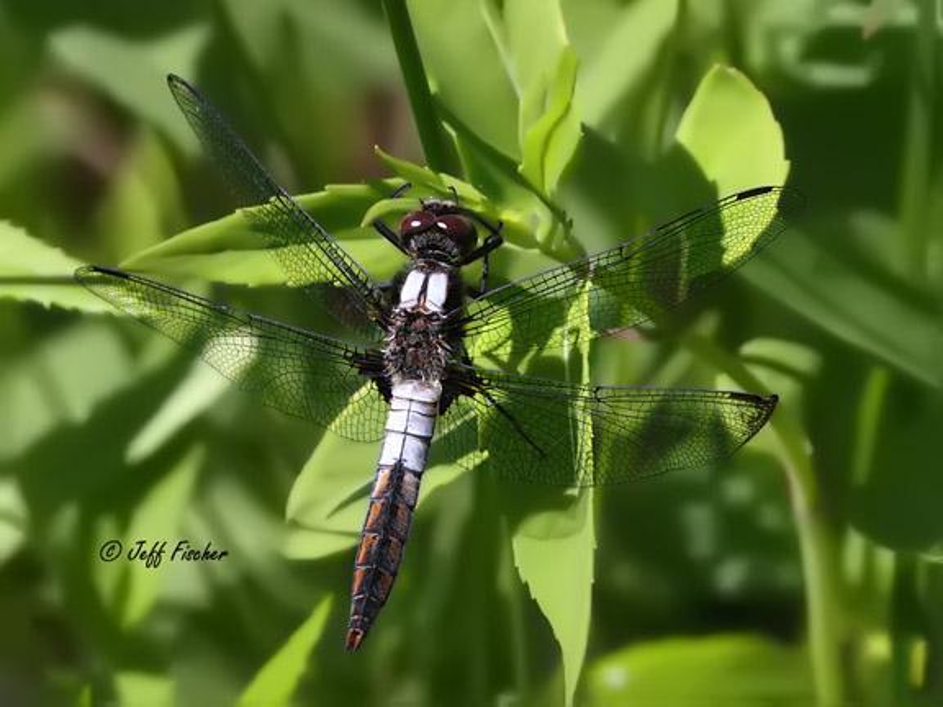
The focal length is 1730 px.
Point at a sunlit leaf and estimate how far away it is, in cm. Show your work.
Pixel: (249, 247)
Edges: (121, 264), (390, 192)
Size in the image = √((390 - 121)² + (264 - 192)²) = 278 px
Actual size ≈ 2.4 cm
Distance from the camera = focal length · actual size / size in the image = 1730 · 2.4 / 278 = 14.9 cm
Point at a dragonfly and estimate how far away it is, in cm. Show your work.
Pixel: (444, 346)
Edges: (76, 277), (773, 395)
Size in the image = √((773 - 76)² + (395 - 277)²) = 707 px
Actual size ≈ 6.3 cm
Distance from the camera = focal length · actual size / size in the image = 1730 · 6.3 / 707 = 15.4 cm
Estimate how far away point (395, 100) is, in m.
0.18
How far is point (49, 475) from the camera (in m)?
0.17
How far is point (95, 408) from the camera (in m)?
0.18
